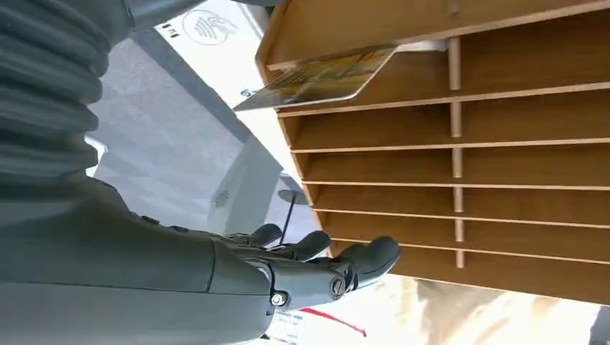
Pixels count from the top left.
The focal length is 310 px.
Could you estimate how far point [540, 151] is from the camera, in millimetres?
164

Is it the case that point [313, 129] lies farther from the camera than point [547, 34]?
Yes

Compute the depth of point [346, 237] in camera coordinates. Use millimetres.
234

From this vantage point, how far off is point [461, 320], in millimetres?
622

